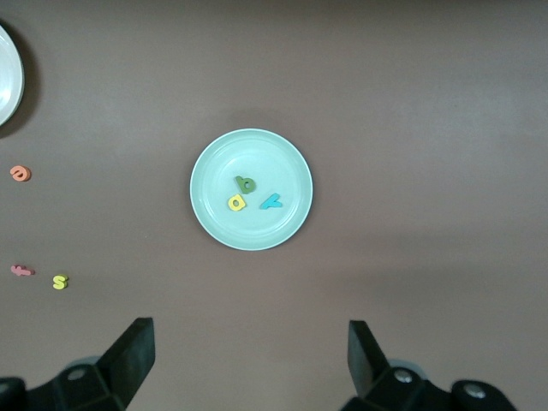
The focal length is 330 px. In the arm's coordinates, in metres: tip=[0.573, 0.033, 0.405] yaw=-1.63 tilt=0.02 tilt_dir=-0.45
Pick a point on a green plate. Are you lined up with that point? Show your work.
Green plate: pixel (206, 163)
Spot straight below the gripper: (265, 218)
Gap right in the image ≈ -0.095 m
Gap up in the image ≈ 0.096 m
Image right, in the arm's axes = (cos(yaw), sin(yaw)) = (cos(-1.63), sin(-1.63)) = (-0.059, -0.998)
Image up, in the arm's axes = (-sin(yaw), cos(yaw)) = (0.998, -0.059)
Move = gap right × image right + gap up × image up = -0.095 × (-0.059, -0.998) + 0.096 × (0.998, -0.059) = (0.101, 0.089) m
New position = tip + move = (0.573, 0.033) + (0.101, 0.089) = (0.674, 0.122) m
Length of the move = √(0.101² + 0.089²) = 0.135 m
Lined up (within 0.02 m)? 0.135 ≥ 0.02, so no
